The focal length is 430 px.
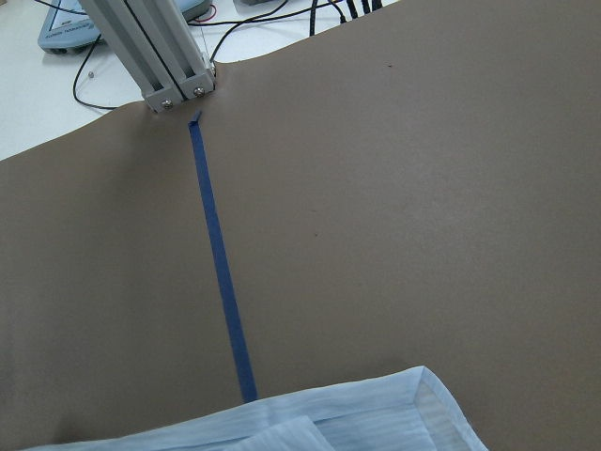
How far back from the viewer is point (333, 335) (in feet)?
0.922

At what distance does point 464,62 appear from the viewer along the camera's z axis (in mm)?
368

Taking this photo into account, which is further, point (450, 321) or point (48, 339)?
point (48, 339)

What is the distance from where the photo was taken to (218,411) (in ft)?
0.901

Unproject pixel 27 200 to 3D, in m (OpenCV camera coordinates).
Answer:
(-0.260, -0.022, 0.411)

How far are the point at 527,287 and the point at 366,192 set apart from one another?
4.94 inches

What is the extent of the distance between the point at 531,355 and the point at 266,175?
22.7 centimetres

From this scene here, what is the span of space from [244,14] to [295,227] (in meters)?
0.455

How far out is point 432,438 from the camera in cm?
23.9

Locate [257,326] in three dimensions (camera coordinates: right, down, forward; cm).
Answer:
(-3.0, 7.0, 29.6)

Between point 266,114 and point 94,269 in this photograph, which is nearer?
point 94,269

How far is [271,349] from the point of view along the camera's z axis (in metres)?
0.286

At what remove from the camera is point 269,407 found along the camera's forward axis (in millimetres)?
265

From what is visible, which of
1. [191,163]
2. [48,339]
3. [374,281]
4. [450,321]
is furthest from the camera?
[191,163]

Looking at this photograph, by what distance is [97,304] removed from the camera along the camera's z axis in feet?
1.100

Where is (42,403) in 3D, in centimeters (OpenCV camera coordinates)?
(-18.3, 12.7, 30.5)

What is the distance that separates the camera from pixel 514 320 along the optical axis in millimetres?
260

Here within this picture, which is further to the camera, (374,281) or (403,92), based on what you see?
(403,92)

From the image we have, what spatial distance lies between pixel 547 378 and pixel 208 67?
0.357 metres

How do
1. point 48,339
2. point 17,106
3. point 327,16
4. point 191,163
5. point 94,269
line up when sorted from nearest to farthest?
point 48,339, point 94,269, point 191,163, point 327,16, point 17,106

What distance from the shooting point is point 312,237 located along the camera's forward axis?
1.050ft

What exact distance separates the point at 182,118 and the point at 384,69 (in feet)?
0.630

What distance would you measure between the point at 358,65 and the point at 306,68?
49 mm
